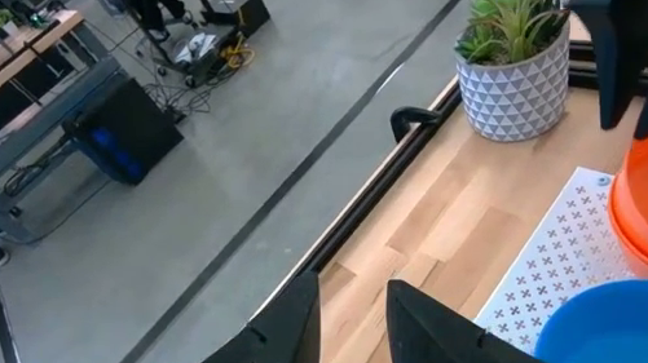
- Sorting the image centre and the blue bowl seen at (635,333) by x ascending, which comes first, the object or the centre?
- The centre.
- Would a gripper nudging the blue bowl seen at (635,333) straight to the image's closest side edge push it left or right?
- Right.
